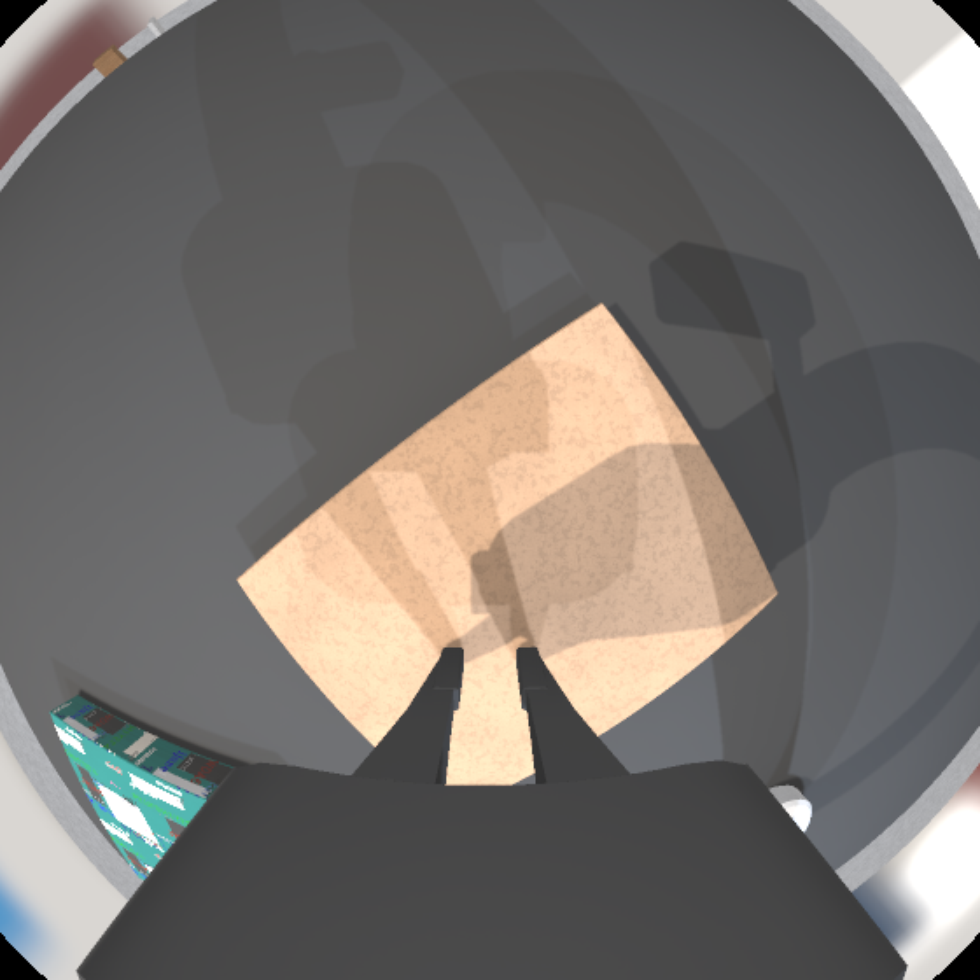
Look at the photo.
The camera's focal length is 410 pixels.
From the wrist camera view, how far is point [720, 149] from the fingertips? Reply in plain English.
Distance is 286mm.

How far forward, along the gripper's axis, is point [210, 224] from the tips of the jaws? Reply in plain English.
Point [210, 224] is 25mm ahead.

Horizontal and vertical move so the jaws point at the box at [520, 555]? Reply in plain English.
Just 11mm right and 38mm up.

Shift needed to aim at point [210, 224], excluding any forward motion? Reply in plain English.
Needs 149mm left and 201mm up to point at point [210, 224].

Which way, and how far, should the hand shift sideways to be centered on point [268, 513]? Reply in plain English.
Just about 96mm left.

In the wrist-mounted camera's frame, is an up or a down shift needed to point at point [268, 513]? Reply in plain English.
The gripper should go up.

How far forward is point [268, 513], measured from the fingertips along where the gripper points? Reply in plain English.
23mm or so.

